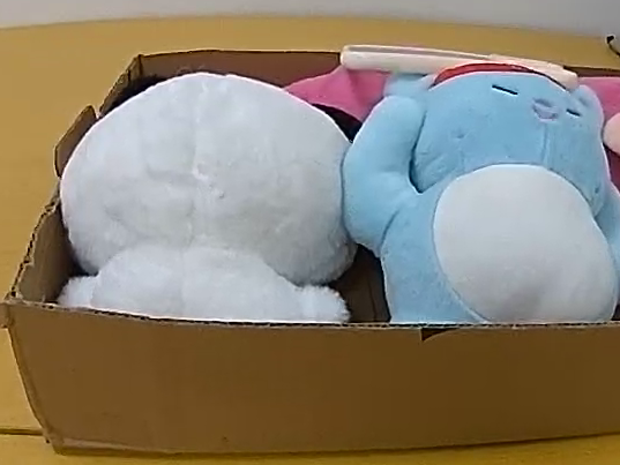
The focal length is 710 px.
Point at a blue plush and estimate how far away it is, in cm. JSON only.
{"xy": [479, 203], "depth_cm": 32.4}
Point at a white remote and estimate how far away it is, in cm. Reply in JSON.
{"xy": [433, 59], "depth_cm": 39.9}
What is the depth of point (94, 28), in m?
0.91
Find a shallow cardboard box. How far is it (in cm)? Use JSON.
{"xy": [421, 388], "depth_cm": 30.1}
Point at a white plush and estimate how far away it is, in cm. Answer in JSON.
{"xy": [202, 192], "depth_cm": 31.1}
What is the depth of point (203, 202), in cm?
31.1
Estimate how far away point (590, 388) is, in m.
0.31
